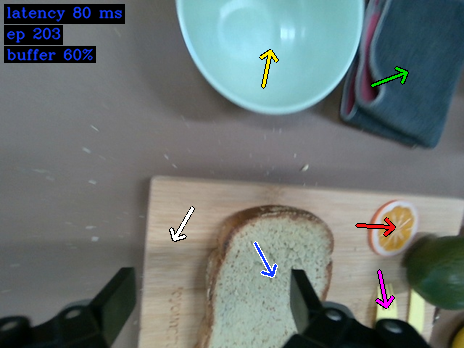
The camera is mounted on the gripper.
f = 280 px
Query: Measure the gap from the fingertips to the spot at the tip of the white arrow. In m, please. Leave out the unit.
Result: 0.064
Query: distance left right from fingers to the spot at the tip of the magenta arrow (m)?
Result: right by 0.169
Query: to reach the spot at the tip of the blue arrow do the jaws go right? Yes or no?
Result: yes
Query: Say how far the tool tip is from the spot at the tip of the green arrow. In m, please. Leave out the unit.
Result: 0.236
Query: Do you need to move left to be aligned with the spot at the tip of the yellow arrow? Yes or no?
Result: no
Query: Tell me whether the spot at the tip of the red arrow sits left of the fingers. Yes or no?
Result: no
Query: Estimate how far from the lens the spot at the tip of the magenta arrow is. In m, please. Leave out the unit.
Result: 0.285
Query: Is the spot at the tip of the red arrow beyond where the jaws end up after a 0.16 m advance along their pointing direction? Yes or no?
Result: no
